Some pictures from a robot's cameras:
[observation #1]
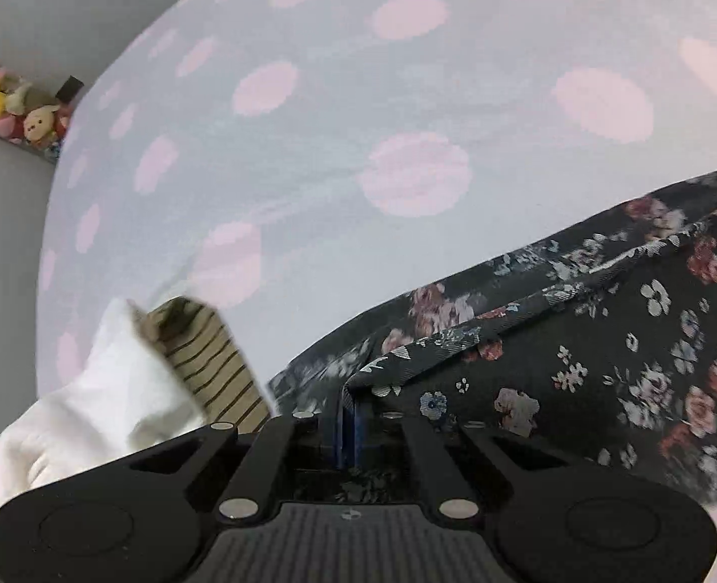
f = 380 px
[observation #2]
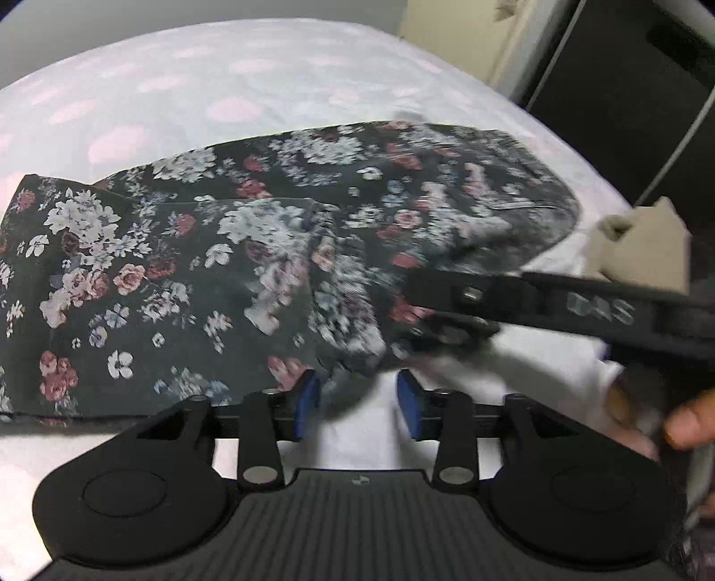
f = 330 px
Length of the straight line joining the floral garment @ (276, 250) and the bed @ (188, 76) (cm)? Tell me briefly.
36.9 cm or so.
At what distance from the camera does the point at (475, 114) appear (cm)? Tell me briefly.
About 41.6 cm.
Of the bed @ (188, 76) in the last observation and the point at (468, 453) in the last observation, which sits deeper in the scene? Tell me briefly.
Probably the bed @ (188, 76) in the last observation.
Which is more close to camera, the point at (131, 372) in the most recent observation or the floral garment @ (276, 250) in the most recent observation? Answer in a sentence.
The point at (131, 372) in the most recent observation is in front.
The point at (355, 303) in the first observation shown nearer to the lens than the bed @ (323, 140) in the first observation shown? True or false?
True.
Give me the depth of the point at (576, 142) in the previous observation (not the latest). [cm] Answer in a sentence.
It's about 18.6 cm away.
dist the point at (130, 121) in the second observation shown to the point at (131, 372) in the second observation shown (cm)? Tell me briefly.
Estimated: 29.9 cm.
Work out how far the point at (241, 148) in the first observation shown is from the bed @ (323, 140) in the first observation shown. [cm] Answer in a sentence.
The distance is about 8.1 cm.
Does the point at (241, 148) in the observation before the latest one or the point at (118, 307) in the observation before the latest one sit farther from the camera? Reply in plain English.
The point at (241, 148) in the observation before the latest one, by depth.
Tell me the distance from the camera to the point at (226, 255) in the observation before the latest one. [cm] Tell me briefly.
Estimated at 26.2 cm.
